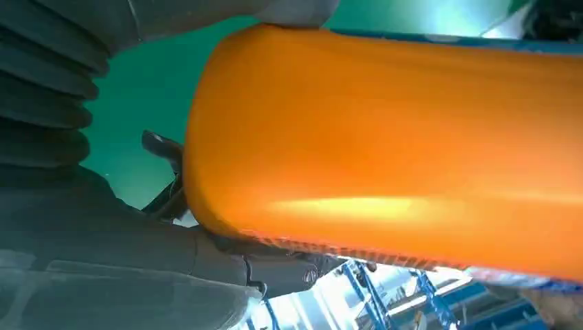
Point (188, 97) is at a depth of 32.9 cm.
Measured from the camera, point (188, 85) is 31.3 cm away.
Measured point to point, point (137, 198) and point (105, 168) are 10.7 cm apart.
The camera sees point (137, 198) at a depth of 47.1 cm.
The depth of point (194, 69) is 29.8 cm.
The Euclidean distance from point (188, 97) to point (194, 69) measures 4.2 cm.
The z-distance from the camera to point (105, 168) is 37.5 cm.
